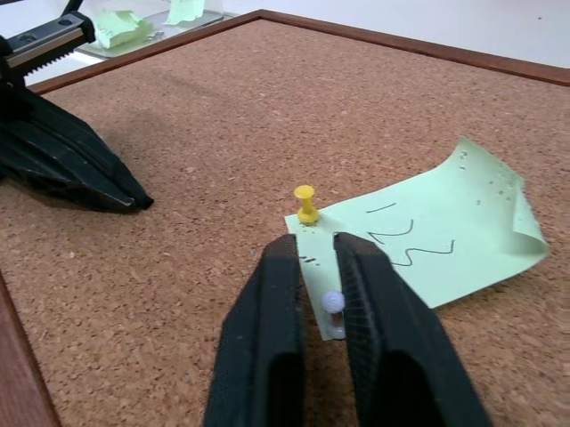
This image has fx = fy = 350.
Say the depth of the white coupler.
Not in view.
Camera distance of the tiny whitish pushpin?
3.5 inches.
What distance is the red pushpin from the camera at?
Not in the image.
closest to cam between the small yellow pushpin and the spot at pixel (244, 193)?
The small yellow pushpin.
